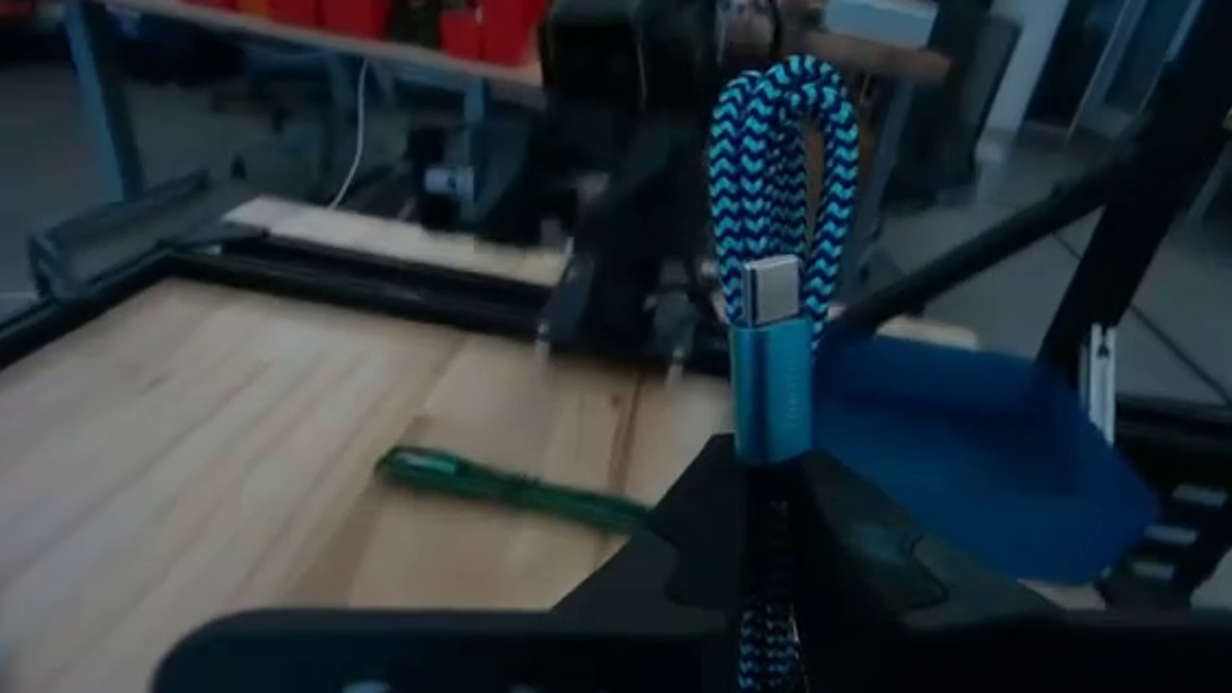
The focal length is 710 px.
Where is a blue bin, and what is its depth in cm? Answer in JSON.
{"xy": [961, 428], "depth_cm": 56.9}
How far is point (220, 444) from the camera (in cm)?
41.7
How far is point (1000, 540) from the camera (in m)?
0.427
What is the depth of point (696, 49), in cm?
37.4
